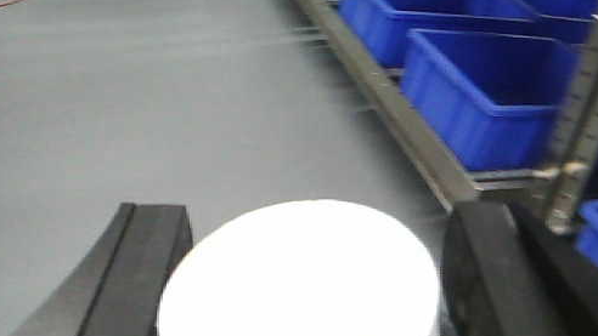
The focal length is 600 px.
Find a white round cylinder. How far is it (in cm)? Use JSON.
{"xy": [309, 296], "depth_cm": 11.3}
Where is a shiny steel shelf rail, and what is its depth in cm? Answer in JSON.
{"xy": [444, 174], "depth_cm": 124.3}
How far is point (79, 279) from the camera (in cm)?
10.0
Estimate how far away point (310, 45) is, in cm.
229.8
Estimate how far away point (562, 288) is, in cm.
9.3
